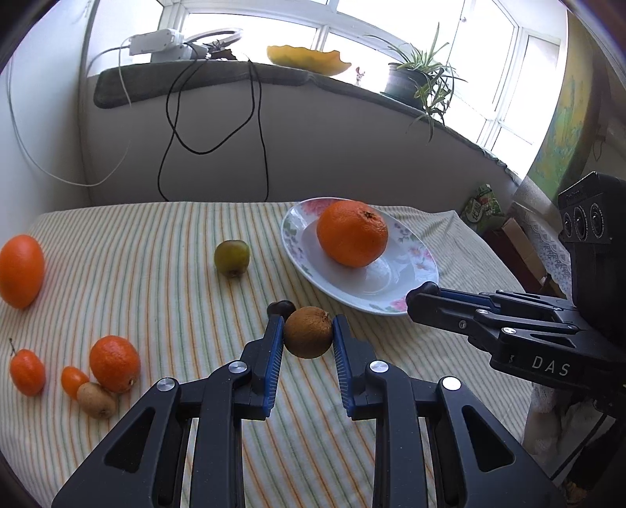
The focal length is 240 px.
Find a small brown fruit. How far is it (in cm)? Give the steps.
Position in the image: (309, 325)
Edge pixels: (308, 306), (308, 358)
Size in pixels = 358 - 306 = 52 px
Physical size ≈ 2.5 cm
Depth = focal length · physical size / size in pixels = 240 · 2.5 / 52 = 11.5 cm
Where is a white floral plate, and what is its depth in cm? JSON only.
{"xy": [376, 288], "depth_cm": 23.8}
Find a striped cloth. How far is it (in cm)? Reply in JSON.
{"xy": [129, 270], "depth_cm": 18.0}
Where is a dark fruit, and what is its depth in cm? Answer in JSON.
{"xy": [283, 307], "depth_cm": 17.7}
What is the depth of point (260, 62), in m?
0.325
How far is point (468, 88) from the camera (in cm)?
111.5
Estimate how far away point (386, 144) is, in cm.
51.8
